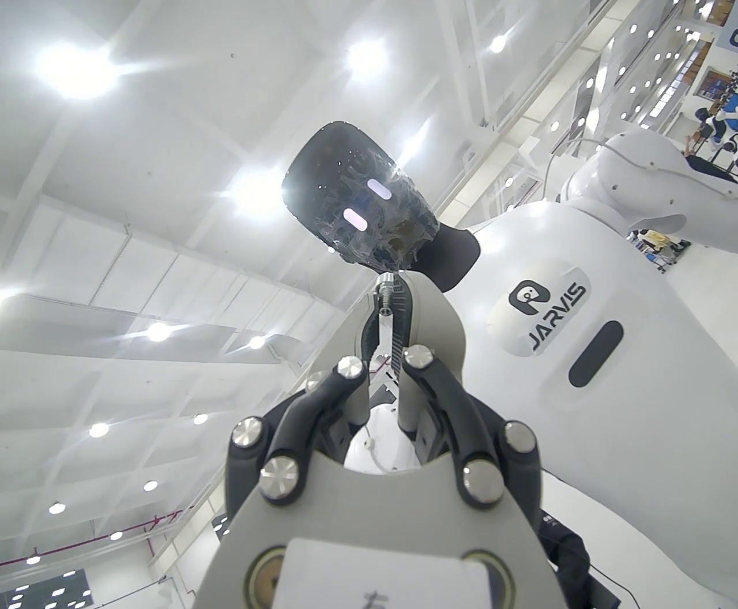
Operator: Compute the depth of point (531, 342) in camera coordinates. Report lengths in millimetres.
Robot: around 246 mm
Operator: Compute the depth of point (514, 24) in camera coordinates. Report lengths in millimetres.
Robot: around 3127 mm
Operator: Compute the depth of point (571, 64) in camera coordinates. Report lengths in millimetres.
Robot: around 3570 mm
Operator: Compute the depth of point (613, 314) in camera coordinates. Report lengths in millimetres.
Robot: around 242 mm
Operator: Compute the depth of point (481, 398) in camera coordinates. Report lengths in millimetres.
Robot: around 269 mm
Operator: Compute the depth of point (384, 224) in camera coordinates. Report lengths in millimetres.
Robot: around 363 mm
